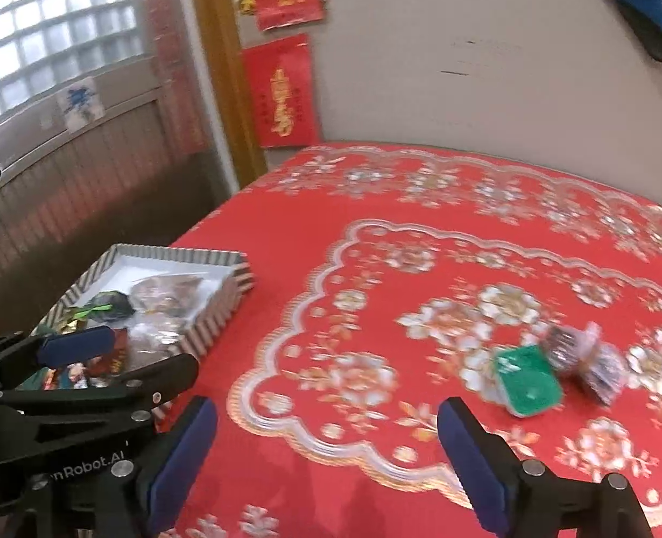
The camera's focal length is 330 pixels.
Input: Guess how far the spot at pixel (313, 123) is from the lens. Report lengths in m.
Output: Looks like 0.666 metres.
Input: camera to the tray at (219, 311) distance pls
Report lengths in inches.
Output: The tray at (219, 311) sits about 10.7 inches away.
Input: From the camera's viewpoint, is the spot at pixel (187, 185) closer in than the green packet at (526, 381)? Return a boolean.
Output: False
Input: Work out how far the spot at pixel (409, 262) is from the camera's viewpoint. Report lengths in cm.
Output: Estimated at 32.5 centimetres.
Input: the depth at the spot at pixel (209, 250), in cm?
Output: Estimated at 31.4 centimetres.
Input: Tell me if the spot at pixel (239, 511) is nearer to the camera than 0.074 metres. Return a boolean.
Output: False
